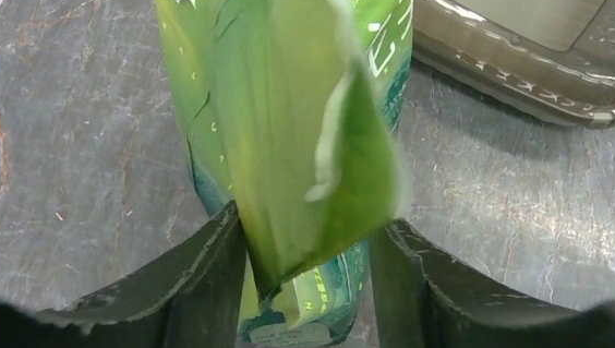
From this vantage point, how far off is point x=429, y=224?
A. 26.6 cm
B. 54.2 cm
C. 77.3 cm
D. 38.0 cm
D
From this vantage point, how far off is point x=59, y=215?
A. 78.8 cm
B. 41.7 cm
B
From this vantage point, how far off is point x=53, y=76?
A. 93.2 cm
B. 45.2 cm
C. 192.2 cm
B
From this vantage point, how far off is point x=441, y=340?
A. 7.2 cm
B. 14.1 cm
A
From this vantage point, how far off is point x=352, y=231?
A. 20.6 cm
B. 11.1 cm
B
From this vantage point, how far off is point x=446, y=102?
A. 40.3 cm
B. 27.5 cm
A
